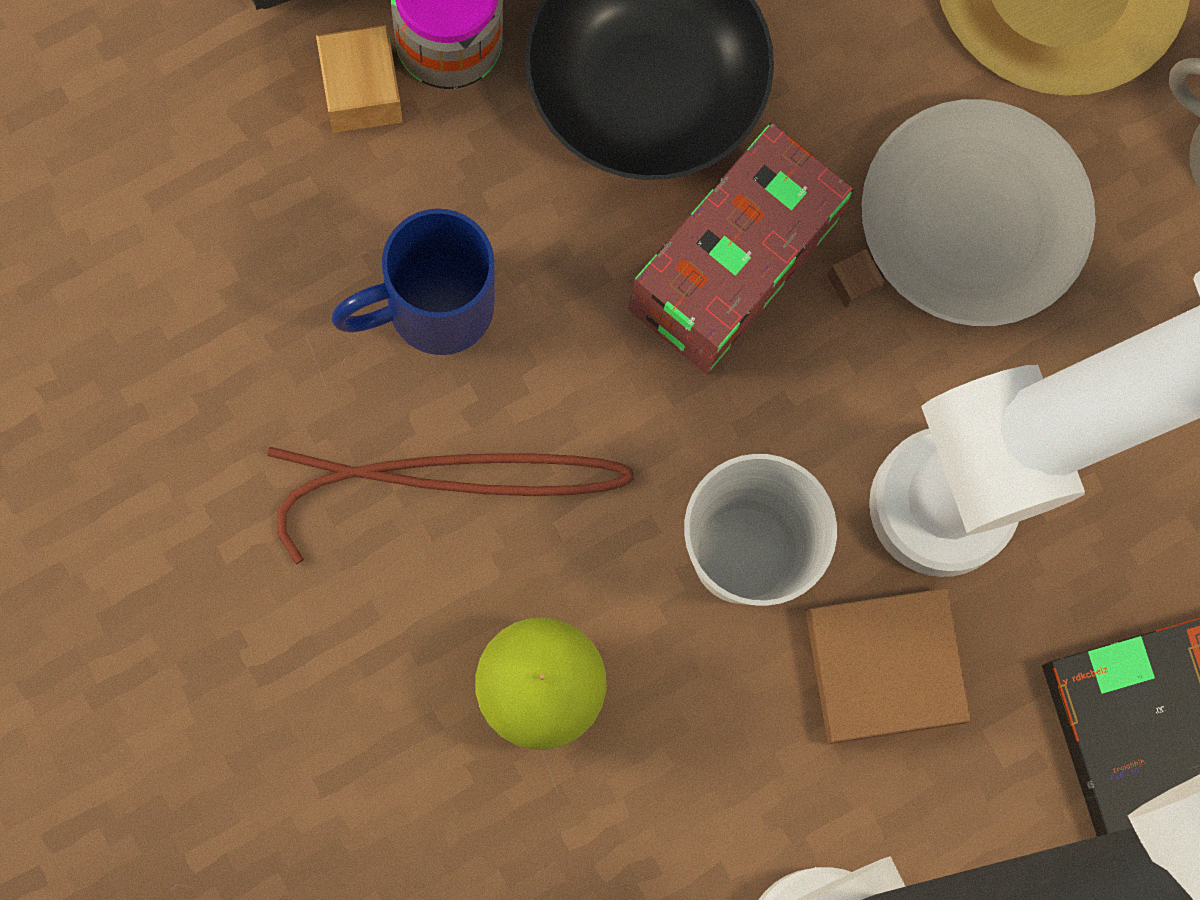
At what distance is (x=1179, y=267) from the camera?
1558 mm

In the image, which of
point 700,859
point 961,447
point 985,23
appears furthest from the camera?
point 985,23

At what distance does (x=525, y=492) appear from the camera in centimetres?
150.6

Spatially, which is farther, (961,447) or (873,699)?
(873,699)

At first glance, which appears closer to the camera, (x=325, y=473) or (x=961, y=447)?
(x=961, y=447)

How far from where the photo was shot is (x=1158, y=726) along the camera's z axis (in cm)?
147.3

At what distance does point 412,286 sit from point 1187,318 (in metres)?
0.52

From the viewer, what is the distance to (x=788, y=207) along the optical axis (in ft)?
4.83

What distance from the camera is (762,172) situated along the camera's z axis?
4.845 ft

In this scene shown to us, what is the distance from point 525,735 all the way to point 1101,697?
35.3cm

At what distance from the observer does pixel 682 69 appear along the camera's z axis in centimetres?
156.4

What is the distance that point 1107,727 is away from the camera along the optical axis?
4.827ft

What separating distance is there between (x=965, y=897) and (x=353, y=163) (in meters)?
0.69

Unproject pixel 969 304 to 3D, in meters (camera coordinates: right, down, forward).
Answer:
(0.234, -0.092, 1.532)

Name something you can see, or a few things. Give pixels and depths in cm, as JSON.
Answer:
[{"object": "box", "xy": [739, 248], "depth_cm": 146.7}]

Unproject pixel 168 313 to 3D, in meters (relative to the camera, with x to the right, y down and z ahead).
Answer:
(-0.272, -0.086, 1.523)

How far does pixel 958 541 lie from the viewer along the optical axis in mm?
1483

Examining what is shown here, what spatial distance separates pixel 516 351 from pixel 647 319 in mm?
85
